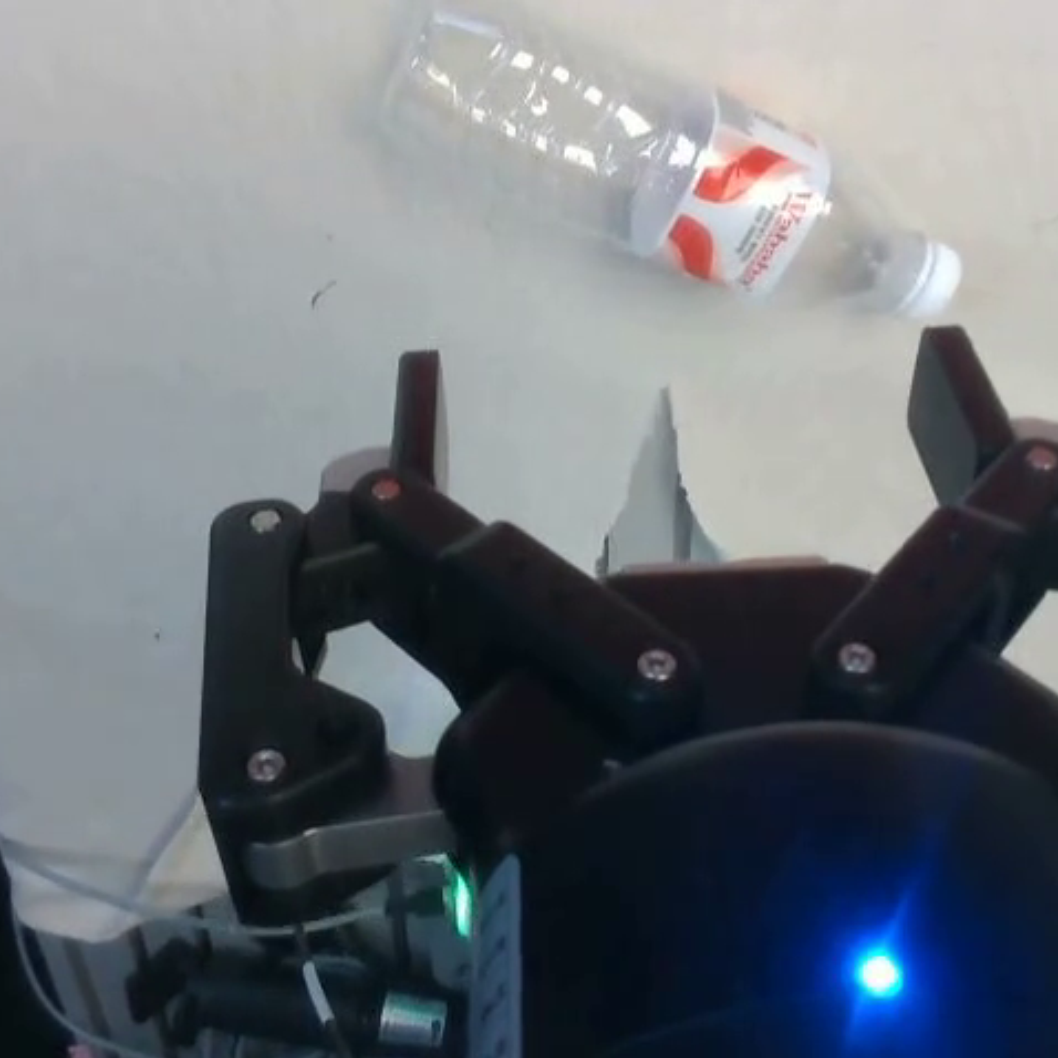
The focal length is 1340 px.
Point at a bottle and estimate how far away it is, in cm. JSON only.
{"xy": [654, 164], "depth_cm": 48.7}
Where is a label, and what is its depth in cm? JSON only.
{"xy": [758, 198], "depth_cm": 48.1}
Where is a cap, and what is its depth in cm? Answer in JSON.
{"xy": [939, 277], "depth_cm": 51.9}
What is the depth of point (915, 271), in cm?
52.1
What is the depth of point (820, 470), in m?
0.62
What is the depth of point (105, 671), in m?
0.69
